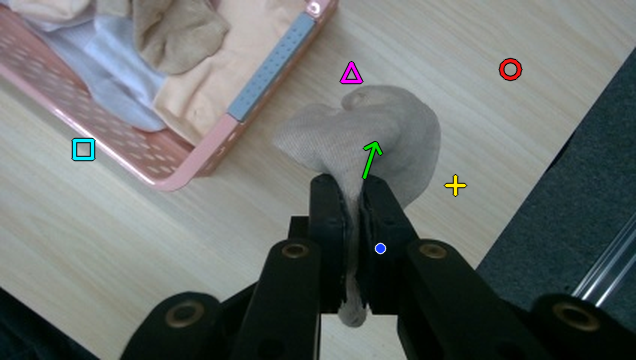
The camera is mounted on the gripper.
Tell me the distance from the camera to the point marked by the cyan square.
11.4 inches

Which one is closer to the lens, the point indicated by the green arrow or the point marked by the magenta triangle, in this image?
The point indicated by the green arrow

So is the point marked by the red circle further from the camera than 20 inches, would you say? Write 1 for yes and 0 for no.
0

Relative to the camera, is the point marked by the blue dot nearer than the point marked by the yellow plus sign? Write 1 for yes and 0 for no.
1

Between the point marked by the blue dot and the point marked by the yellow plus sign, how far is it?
9.3 inches

